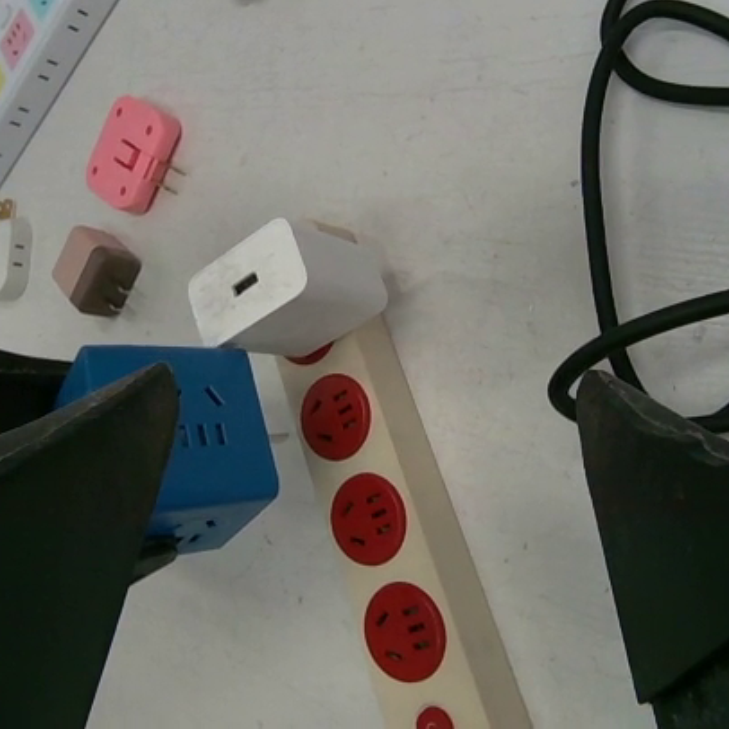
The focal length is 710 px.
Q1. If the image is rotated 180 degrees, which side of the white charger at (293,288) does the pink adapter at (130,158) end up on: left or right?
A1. Right

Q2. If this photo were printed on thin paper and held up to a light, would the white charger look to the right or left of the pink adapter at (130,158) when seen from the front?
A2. Right

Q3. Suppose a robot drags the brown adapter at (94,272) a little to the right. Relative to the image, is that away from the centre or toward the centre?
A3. Toward the centre

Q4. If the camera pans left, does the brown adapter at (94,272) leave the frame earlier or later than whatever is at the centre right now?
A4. Later

